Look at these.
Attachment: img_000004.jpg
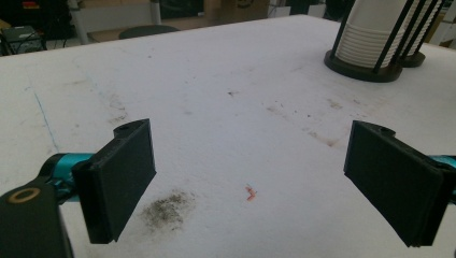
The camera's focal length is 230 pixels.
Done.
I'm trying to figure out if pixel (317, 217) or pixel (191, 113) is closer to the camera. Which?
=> Pixel (317, 217)
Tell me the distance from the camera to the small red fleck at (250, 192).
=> Around 15.8 cm
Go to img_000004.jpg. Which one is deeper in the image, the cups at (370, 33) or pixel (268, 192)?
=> The cups at (370, 33)
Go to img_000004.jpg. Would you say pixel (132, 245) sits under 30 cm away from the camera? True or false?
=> True
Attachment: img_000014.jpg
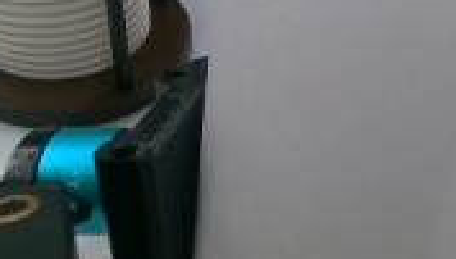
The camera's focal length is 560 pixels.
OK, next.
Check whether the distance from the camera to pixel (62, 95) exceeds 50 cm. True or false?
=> False
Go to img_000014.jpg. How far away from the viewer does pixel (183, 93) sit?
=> Around 9.5 cm
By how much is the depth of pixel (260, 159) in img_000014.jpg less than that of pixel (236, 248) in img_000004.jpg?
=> 5.6 cm
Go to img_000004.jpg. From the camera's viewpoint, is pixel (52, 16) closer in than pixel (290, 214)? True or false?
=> False
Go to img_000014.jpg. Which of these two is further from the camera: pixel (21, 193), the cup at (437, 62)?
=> Pixel (21, 193)
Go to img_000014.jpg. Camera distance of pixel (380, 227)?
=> Around 6.4 cm
